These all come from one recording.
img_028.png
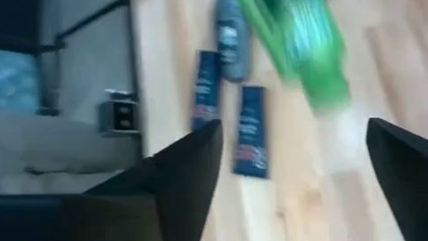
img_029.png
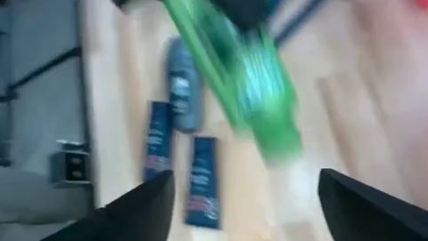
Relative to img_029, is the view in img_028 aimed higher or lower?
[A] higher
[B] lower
B
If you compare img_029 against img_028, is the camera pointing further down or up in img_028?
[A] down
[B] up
A
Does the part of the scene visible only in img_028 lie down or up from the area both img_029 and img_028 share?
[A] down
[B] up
A
